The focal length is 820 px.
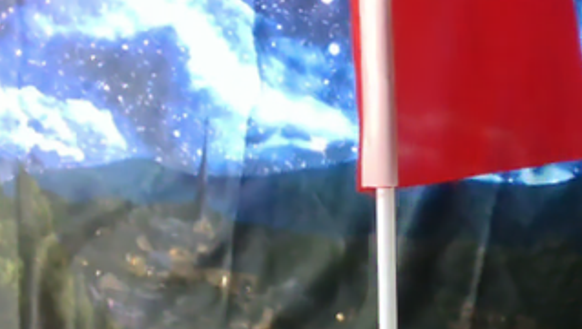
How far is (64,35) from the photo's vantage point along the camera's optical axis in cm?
70.5

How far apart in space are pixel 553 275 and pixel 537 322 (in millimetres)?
42

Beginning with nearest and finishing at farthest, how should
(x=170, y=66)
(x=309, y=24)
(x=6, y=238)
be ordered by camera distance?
(x=309, y=24)
(x=170, y=66)
(x=6, y=238)

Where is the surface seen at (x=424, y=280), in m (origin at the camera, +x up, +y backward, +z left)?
(-0.092, -0.642, -0.105)

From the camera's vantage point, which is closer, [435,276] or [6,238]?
[435,276]

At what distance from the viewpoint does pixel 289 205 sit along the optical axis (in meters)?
0.668

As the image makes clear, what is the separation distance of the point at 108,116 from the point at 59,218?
10.6 cm

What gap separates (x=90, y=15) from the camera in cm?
69.3

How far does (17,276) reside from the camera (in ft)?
2.535

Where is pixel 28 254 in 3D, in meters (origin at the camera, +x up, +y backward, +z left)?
(-0.080, -0.763, 0.229)

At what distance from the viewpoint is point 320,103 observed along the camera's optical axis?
64.1 cm

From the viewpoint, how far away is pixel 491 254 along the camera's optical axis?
0.619 m

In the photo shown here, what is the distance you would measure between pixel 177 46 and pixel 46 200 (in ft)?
0.612

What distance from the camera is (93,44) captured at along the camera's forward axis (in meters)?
0.697

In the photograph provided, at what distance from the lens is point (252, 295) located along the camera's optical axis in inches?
27.39

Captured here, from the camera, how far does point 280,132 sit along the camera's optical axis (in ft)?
2.156

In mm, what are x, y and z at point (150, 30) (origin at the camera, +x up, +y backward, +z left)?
(105, -678, 109)

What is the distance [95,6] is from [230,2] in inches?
4.51

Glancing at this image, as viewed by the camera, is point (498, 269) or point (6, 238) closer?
point (498, 269)

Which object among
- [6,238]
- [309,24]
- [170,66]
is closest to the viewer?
[309,24]

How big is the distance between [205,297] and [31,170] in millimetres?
183

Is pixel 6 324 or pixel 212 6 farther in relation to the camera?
pixel 6 324

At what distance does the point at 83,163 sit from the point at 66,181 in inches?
0.94
